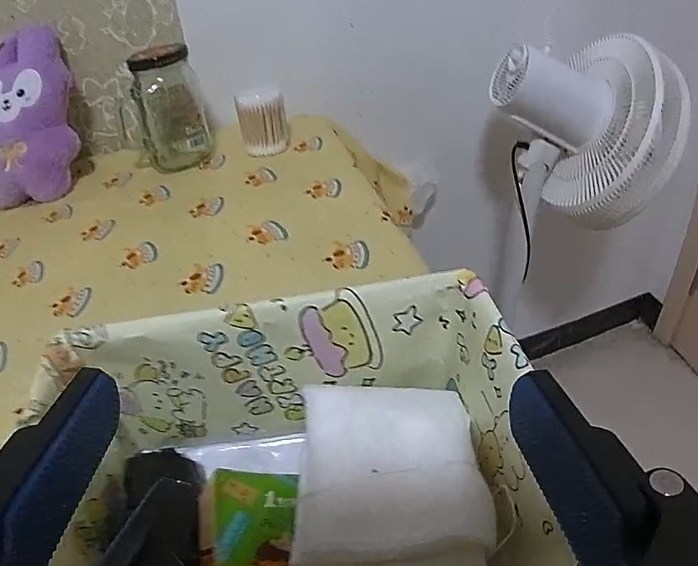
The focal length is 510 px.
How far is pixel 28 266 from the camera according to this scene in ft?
1.410

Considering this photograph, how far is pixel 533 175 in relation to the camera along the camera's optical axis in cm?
67.5

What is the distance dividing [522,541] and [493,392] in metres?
0.062

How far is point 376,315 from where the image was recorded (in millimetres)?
224

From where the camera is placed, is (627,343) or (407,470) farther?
(627,343)

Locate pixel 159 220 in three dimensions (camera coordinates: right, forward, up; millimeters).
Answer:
(-188, 478, 60)

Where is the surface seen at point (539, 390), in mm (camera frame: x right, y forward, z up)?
(42, 105, -24)

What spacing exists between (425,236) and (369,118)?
0.829 ft

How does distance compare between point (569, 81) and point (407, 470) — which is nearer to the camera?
point (407, 470)

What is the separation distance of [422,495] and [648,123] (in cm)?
56.3

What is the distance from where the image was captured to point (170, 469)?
22.3 centimetres

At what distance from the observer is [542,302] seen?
43.25 inches

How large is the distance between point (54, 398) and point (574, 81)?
656 millimetres

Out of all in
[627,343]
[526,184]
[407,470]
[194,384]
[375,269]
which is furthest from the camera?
[627,343]

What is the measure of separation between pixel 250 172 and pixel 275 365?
368 millimetres

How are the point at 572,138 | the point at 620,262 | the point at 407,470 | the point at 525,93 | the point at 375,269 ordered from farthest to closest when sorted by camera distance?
the point at 620,262 → the point at 572,138 → the point at 525,93 → the point at 375,269 → the point at 407,470

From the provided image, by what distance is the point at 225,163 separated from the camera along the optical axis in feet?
1.888

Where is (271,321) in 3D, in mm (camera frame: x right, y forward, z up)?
(-33, 218, -17)

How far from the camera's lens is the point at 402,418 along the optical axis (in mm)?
202

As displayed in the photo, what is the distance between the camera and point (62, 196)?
1.791 feet

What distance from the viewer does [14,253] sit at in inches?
17.80

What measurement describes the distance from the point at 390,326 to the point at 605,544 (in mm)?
163

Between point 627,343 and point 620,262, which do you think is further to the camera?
point 627,343
